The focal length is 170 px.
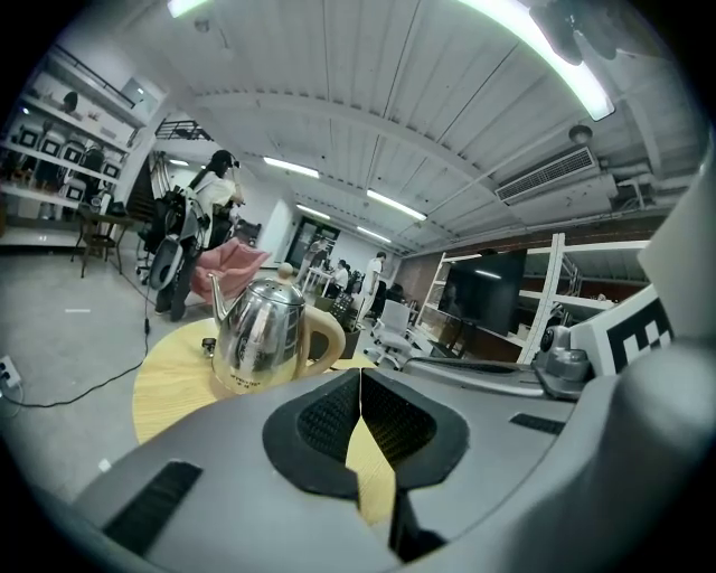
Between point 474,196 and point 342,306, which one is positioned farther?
point 474,196

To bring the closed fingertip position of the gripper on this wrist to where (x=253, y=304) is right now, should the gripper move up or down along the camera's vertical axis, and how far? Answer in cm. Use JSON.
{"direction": "up", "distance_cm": 2.5}

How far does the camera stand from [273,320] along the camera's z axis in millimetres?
217

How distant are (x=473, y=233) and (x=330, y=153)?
3457 millimetres

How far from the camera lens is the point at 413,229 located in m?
4.743

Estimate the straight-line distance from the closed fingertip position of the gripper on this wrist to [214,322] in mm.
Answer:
483

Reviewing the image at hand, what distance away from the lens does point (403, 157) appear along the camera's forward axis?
216.0 centimetres

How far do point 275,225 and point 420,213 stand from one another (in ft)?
13.454

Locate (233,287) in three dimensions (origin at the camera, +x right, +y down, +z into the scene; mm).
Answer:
(-1248, 20, 1462)

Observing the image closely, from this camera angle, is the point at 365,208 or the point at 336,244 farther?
the point at 336,244

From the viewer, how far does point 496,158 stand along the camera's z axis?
4.562 ft

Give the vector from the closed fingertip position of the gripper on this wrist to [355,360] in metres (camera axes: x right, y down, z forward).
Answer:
(-0.019, 0.198, 0.422)

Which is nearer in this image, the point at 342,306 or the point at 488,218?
the point at 342,306

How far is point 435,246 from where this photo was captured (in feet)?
14.982

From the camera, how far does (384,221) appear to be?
492.8cm

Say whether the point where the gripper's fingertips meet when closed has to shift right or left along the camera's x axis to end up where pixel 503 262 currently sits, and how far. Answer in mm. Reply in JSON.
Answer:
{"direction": "right", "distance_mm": 1276}

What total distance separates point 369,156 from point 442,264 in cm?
229.6

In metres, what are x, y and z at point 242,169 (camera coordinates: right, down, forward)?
(-3.199, -3.185, 3.569)

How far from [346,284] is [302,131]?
326.8cm

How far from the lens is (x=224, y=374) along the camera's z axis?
19.6cm

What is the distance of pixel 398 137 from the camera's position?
5.252 ft

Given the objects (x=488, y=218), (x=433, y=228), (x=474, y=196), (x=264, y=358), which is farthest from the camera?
(x=433, y=228)

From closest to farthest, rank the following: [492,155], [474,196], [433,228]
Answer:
[492,155] < [474,196] < [433,228]

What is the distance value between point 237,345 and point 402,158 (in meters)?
2.956

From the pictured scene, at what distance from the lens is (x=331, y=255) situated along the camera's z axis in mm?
5465

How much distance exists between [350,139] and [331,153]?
2.159 feet

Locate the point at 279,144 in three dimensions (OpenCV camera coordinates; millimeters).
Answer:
(-1632, -2887, 2695)
